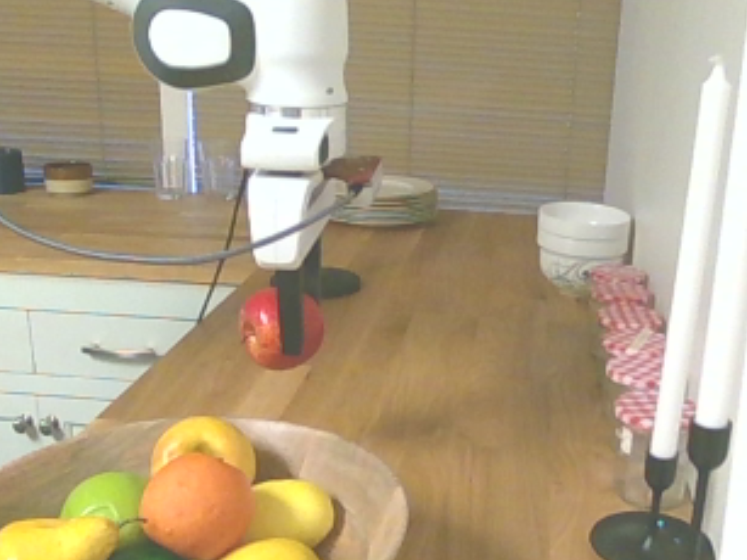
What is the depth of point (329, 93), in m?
0.80
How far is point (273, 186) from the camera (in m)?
0.76
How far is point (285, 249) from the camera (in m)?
0.77
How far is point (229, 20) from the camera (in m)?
0.76
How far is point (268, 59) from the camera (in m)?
0.78
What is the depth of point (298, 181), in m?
0.76
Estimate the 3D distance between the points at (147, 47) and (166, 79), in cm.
2.9
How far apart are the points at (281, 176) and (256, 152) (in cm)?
2.7
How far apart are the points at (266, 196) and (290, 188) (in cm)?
2.0
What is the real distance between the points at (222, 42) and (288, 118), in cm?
7.7
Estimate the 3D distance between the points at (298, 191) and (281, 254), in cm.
5.3
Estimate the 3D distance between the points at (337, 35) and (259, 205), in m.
0.16
